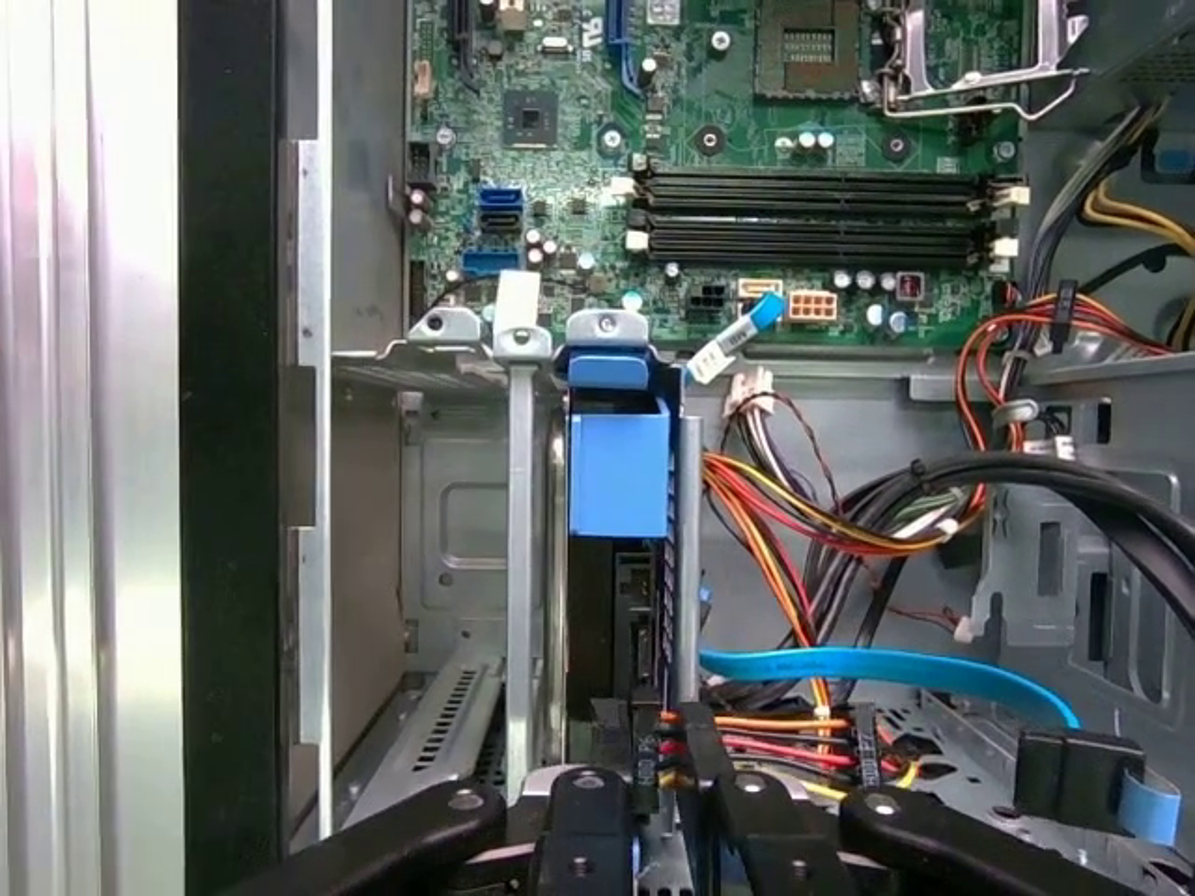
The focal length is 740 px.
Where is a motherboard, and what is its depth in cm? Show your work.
Location: (686, 159)
Edges: (408, 170), (1015, 175)
Span in pixels = sqrt((1015 - 408)**2 + (175 - 170)**2) = 607 px
Actual span ~ 23.9 cm
Distance from the camera = focal length * actual span / span in pixels = 740 * 23.9 / 607 = 29.1 cm
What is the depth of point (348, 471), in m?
0.231
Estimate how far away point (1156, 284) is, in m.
0.304
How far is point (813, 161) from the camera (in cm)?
29.1
